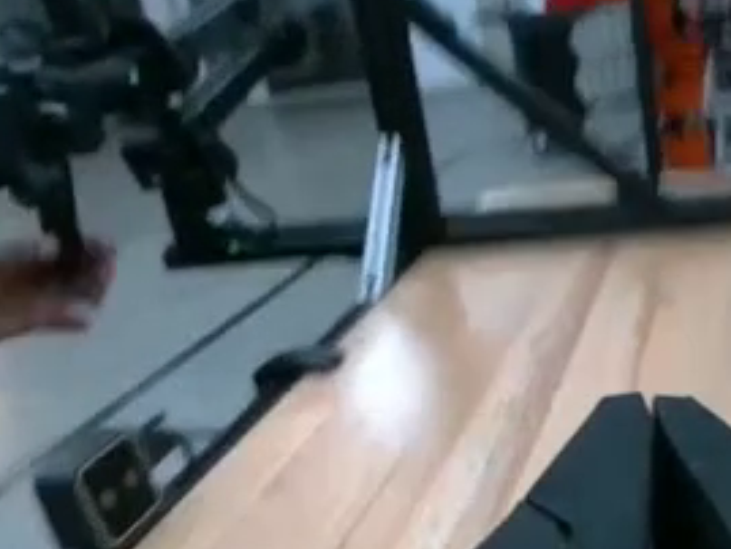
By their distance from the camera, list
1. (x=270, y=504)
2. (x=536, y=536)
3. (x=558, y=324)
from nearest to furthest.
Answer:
(x=536, y=536), (x=270, y=504), (x=558, y=324)

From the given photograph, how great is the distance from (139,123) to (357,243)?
21.7cm

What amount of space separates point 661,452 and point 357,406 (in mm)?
455

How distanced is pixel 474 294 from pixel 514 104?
7.04 inches

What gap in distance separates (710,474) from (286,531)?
0.368m

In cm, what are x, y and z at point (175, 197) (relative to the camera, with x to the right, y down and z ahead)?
(-17.1, -7.3, 88.4)

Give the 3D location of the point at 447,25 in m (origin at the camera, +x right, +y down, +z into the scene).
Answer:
(0.069, -0.206, 0.733)

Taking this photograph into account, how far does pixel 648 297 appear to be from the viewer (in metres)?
0.584

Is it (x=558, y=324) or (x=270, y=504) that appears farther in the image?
(x=558, y=324)

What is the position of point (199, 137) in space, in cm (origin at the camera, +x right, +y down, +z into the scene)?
(-14.4, -12.5, 85.4)

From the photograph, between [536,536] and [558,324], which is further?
[558,324]

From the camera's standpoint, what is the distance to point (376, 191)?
2.478 feet

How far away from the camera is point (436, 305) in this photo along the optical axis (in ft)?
2.179

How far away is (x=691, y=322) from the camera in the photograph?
1.745ft

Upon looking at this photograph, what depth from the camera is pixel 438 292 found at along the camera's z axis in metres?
0.689

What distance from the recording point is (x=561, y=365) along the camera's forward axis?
0.521 m

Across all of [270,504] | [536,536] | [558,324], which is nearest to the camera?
[536,536]

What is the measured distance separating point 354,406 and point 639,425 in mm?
450

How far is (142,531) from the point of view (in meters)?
0.461

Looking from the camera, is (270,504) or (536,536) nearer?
(536,536)

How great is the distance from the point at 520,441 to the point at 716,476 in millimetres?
382

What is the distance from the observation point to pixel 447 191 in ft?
2.762

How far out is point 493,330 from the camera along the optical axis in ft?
1.950
